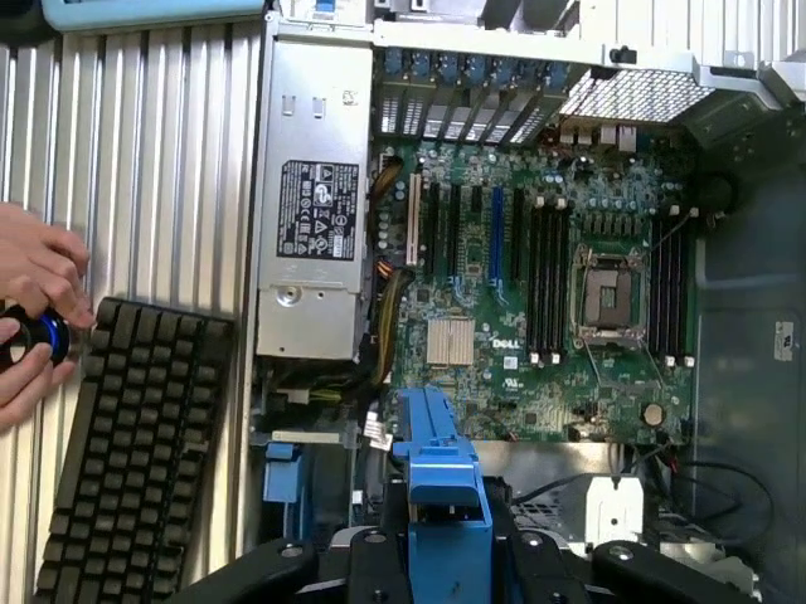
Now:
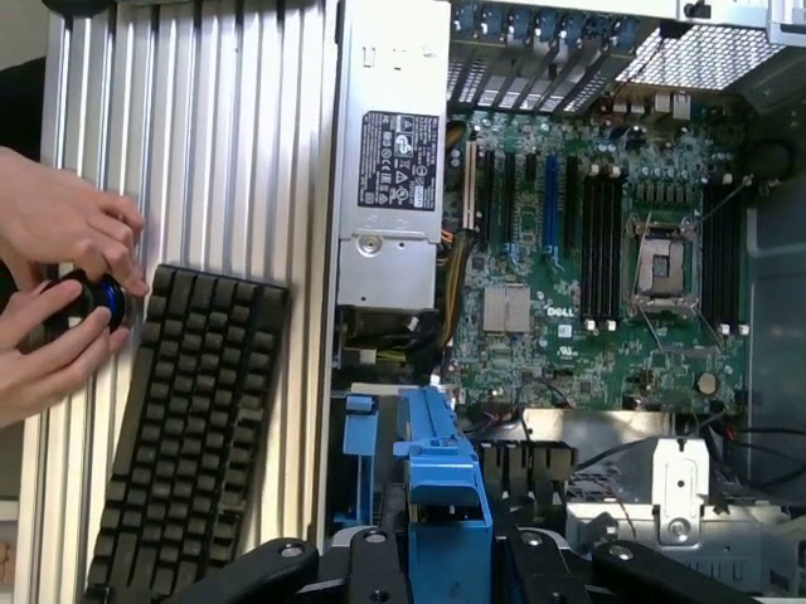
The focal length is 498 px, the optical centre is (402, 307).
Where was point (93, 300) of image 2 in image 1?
[31, 337]
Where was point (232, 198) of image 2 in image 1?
[179, 229]
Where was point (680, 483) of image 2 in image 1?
[614, 521]
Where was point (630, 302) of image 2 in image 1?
[576, 334]
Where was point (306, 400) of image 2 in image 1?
hidden
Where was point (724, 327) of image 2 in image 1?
[669, 359]
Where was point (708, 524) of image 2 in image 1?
hidden
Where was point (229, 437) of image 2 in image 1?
[174, 469]
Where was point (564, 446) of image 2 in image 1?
[501, 482]
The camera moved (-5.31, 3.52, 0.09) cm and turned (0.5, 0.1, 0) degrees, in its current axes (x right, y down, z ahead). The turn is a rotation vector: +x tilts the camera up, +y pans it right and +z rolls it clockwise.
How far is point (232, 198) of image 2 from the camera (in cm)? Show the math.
In image 1: (179, 229)
Lens distortion: small
With the camera's turn undone = (179, 229) rotated by (-0.5, -0.1, 0) degrees = (178, 233)
Shift in x = 178 − 232 = -54 px
Pixels from centre = 178 − 402 = -224 px
Depth = (focal length × move right − pixels from centre × move ahead) ÷ shift = (498 × (-5.31) − (-224) × 0.09) ÷ (-54) = (-2644.38 − (-20.16)) ÷ (-54) = -2624.22 ÷ (-54) = 48.6 cm
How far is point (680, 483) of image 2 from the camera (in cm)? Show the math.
In image 1: (614, 521)
Lens distortion: small
With the camera's turn undone = (614, 521) rotated by (-0.5, -0.1, 0) degrees = (614, 526)
Shift in x = 614 − 680 = -66 px
Pixels from centre = 614 − 402 = 212 px
Depth = (focal length × move right − pixels from centre × move ahead) ÷ shift = (498 × (-5.31) − 212 × 0.09) ÷ (-66) = (-2644.38 − 19.08) ÷ (-66) = -2663.46 ÷ (-66) = 40.4 cm
